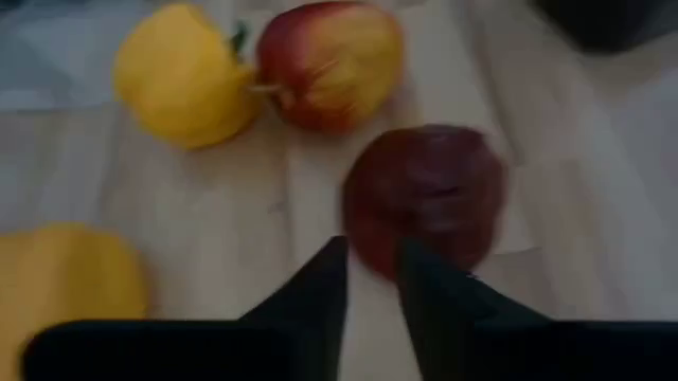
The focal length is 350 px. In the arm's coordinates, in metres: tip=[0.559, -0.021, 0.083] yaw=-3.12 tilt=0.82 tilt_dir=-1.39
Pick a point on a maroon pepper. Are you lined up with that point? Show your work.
Maroon pepper: pixel (425, 201)
Going straight down, the gripper lands at: (383, 279)
Gap right in the picture ≈ 0.018 m
Gap up in the picture ≈ 0.023 m
Picture right, in the arm's axes = (cos(yaw), sin(yaw)) = (cos(-3.12), sin(-3.12)) = (-1.000, -0.022)
Picture up, in the arm's axes = (-sin(yaw), cos(yaw)) = (0.022, -1.000)
Move = gap right · picture right + gap up · picture up = 0.018 · (-1.000, -0.022) + 0.023 · (0.022, -1.000) = (-0.017, -0.023) m
Target = tip + move = (0.559, -0.021) + (-0.017, -0.023) = (0.542, -0.044) m
Length of the move = √((-0.017)² + (-0.023)²) = 0.029 m
Lined up (within 0.02 m)? 0.029 ≥ 0.02, so no
